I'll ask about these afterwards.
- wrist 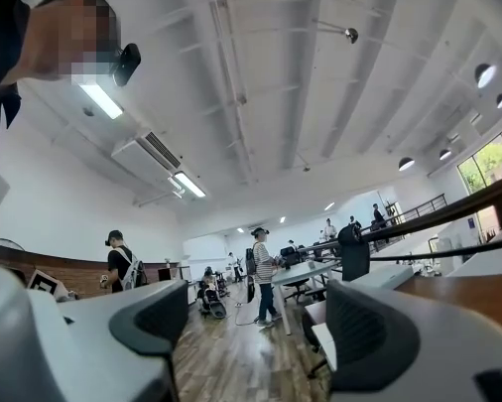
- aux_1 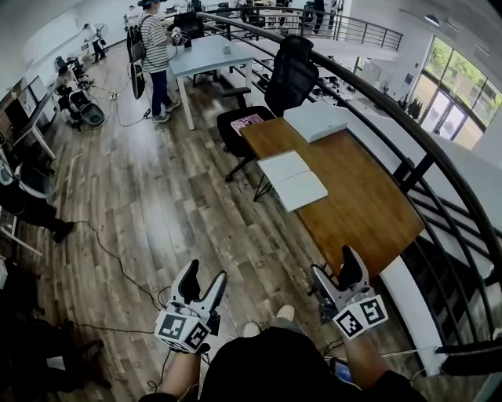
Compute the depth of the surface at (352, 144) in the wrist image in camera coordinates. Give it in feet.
13.5
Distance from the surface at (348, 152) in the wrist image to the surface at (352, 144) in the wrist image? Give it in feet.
1.3
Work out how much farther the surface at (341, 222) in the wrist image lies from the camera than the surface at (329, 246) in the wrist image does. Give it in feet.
9.2
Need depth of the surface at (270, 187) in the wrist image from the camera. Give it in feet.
15.5
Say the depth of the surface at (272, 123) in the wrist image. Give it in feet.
9.9
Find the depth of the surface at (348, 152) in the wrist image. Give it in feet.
14.7
